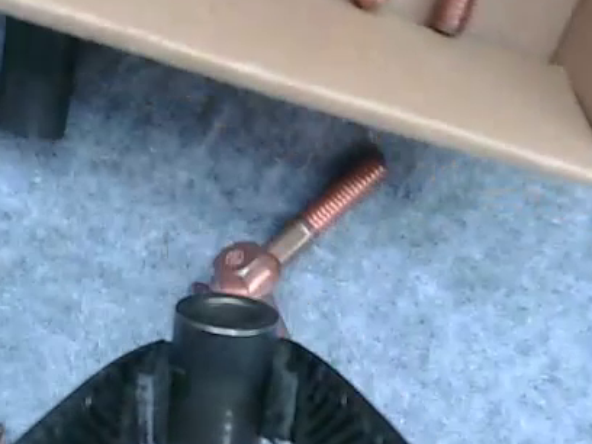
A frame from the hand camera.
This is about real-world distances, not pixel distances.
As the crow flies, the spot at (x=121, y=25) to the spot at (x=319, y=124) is 8 cm.
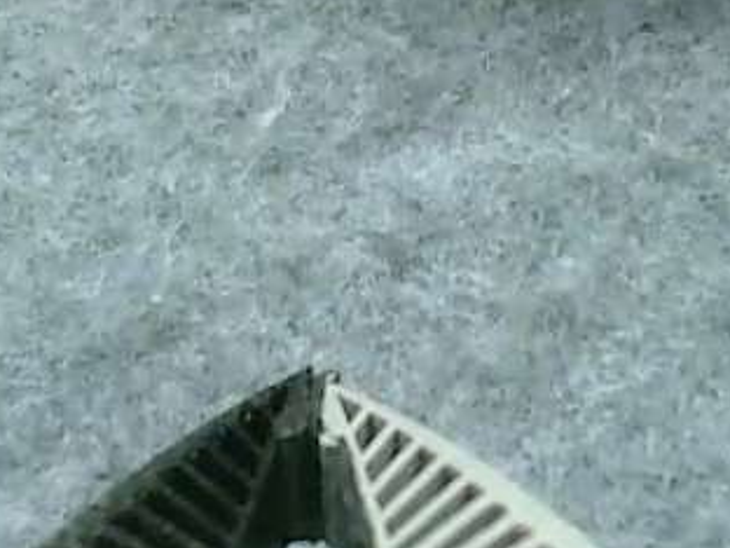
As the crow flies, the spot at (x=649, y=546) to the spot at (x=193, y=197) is 8 cm.
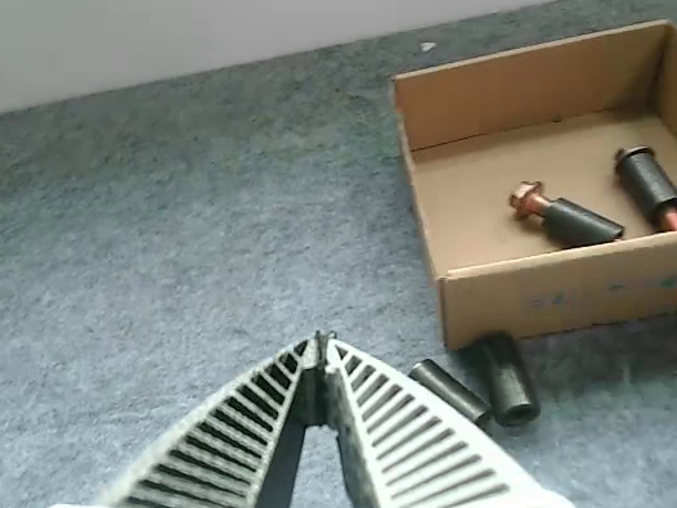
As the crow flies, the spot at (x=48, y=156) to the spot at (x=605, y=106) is 39 cm.
